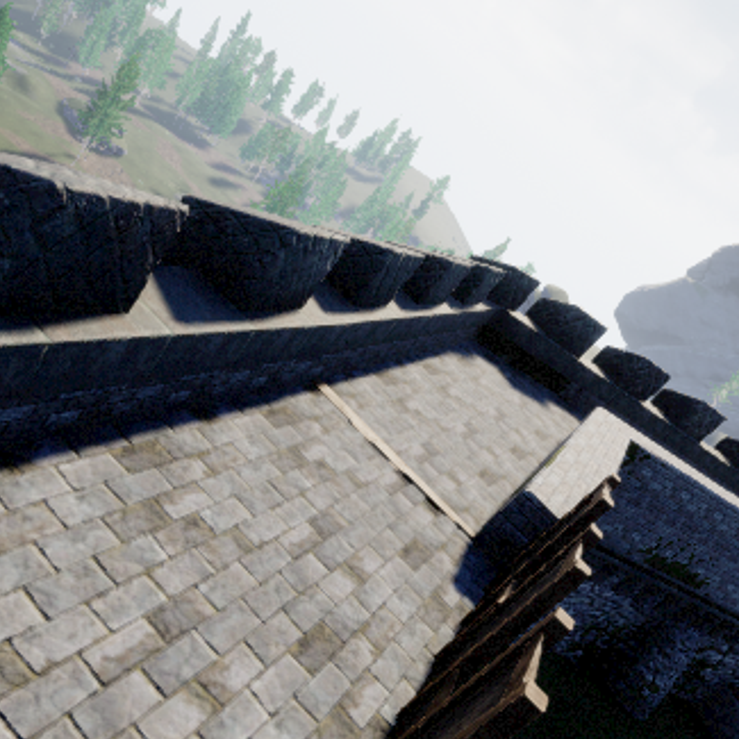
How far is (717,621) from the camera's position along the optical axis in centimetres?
2160

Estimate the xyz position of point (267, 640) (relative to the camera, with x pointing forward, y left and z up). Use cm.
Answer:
(539, 80, -212)

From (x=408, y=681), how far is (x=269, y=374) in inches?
151

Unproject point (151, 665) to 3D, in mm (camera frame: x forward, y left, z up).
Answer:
(4496, 1443, -1954)

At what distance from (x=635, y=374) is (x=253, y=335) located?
1627cm

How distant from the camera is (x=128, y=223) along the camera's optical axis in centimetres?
503

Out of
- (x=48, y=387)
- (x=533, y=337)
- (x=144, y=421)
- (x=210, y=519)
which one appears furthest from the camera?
(x=533, y=337)

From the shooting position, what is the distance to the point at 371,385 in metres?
11.4

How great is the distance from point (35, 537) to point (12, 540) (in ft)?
0.55

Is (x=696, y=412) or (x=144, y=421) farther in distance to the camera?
(x=696, y=412)

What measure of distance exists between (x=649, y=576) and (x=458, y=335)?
350 inches

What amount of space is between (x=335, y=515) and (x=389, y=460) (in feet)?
6.75

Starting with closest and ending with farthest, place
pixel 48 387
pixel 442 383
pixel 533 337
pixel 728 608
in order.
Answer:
pixel 48 387, pixel 442 383, pixel 533 337, pixel 728 608

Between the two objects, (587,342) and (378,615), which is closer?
(378,615)

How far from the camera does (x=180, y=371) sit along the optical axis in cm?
658

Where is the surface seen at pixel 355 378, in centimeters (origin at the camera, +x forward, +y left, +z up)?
(1117, 24, -20)

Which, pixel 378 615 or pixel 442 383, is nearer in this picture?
pixel 378 615

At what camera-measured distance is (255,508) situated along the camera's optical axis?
671 centimetres

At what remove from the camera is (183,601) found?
5163mm

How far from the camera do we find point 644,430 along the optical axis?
72.3 feet

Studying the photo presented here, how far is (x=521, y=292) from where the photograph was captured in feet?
61.0

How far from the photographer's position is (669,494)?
1757 centimetres

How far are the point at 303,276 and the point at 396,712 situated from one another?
4.50 m
